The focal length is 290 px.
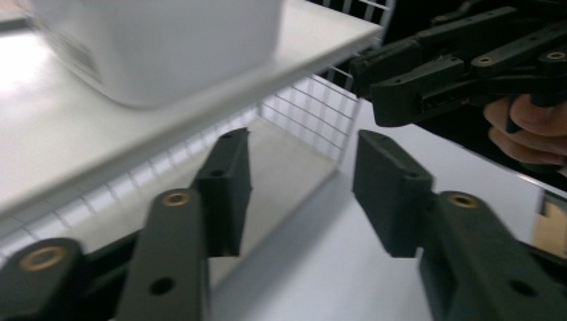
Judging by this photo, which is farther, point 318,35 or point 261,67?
point 318,35

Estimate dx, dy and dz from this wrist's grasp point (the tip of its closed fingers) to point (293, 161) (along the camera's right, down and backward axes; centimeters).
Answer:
(0.5, -0.5, -29.0)

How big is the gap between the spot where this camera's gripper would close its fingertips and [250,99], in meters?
0.084

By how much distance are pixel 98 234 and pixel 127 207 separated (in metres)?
0.039

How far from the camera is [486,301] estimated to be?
0.046 m

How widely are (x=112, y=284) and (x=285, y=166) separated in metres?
0.334

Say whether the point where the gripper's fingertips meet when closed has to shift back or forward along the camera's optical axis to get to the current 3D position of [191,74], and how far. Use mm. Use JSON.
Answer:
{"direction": "forward", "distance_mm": 42}

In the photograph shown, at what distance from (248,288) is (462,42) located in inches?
10.51

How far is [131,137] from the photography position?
135 millimetres

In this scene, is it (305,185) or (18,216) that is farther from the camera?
(305,185)

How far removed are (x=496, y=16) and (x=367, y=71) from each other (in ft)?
0.239

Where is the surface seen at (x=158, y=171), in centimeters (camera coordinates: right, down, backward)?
(-15.5, 1.5, -36.2)

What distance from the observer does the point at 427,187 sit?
0.246 feet

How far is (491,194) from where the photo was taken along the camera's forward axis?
0.415 meters

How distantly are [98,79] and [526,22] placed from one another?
223 millimetres

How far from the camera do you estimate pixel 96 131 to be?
13.5cm

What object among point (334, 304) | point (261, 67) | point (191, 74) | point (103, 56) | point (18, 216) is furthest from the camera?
point (334, 304)

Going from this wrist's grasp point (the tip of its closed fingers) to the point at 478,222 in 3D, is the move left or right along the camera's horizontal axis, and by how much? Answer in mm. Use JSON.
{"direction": "right", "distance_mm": 32}

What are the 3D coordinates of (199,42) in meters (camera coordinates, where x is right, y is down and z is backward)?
(-0.042, -0.060, -0.148)

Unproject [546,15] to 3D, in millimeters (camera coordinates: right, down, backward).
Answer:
(129, -71, -141)

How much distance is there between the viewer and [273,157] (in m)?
0.404

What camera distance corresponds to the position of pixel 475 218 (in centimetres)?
6.3

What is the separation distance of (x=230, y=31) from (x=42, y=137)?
104 millimetres

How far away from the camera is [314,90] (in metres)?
0.555

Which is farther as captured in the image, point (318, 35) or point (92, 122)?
point (318, 35)

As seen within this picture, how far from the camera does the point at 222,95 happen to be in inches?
6.52

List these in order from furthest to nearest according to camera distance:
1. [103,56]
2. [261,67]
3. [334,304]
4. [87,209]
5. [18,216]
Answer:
[87,209] → [334,304] → [261,67] → [103,56] → [18,216]
